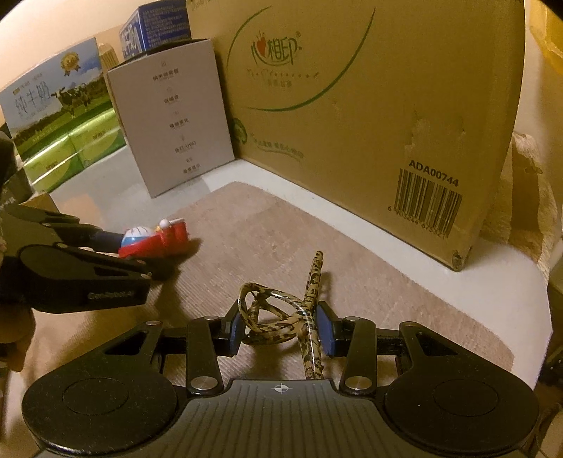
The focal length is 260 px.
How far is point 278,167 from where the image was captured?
0.31 m

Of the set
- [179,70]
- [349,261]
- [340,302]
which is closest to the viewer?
[340,302]

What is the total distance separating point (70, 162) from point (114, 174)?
0.566 ft

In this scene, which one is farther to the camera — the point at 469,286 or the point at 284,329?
the point at 469,286

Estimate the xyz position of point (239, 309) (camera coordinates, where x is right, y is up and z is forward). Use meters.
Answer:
(-0.020, -0.031, 0.120)

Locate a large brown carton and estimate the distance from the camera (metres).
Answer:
(369,106), 0.171 metres

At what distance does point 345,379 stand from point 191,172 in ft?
1.10

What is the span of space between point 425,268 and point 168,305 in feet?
0.72

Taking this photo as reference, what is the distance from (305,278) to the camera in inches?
8.18

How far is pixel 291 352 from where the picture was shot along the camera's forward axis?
16.6 cm

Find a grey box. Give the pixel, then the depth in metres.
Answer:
[176,113], 0.276 metres

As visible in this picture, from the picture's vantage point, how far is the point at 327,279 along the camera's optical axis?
205 millimetres

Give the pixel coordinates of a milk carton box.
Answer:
(53, 99)

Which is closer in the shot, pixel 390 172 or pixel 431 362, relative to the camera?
pixel 431 362

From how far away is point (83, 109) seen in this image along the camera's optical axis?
0.43 metres

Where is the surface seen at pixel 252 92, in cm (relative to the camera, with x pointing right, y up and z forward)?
(-3.2, 17.0, 26.1)

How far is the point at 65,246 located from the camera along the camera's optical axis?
0.402 ft

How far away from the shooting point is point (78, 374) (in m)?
0.05

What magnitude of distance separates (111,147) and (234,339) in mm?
594

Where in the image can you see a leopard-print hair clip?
(282,310)

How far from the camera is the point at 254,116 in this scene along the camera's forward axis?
0.29 m
